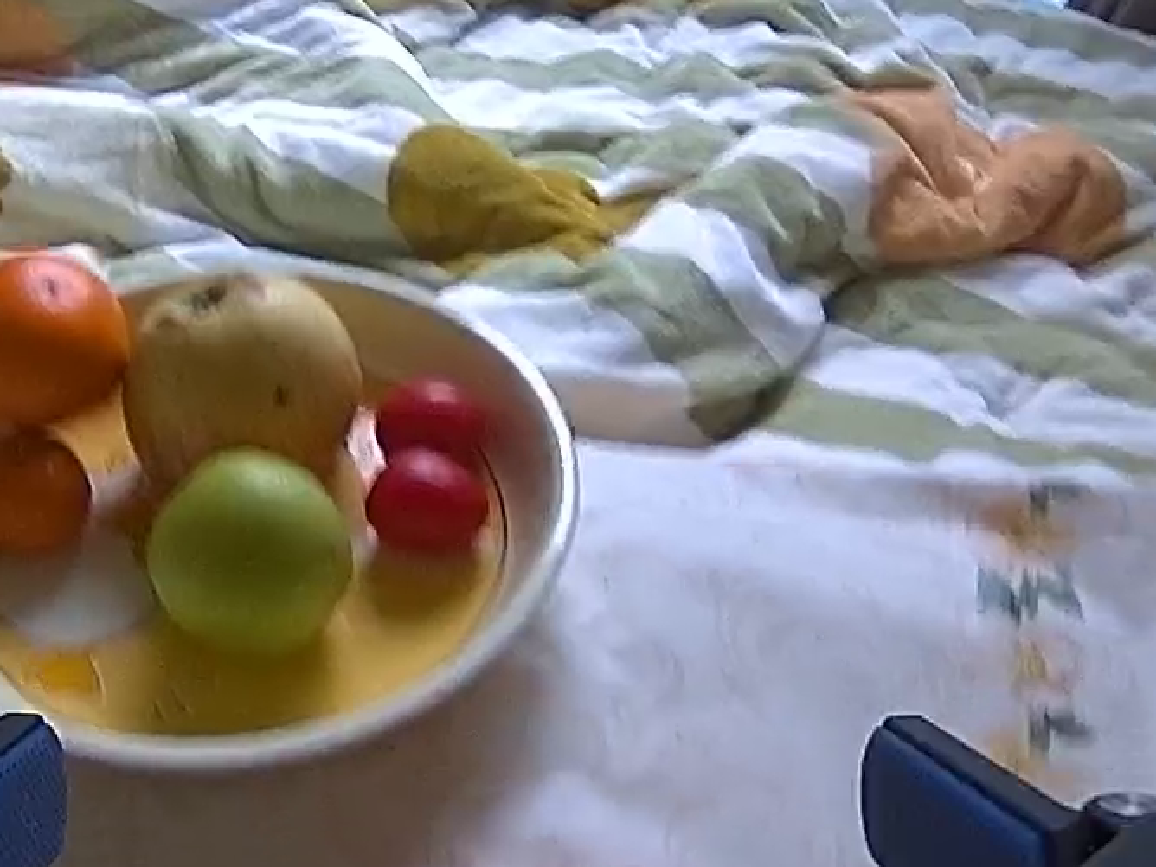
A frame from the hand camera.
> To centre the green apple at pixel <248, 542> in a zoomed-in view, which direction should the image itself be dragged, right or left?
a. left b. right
b
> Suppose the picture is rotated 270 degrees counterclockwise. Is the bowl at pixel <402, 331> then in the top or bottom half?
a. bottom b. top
b
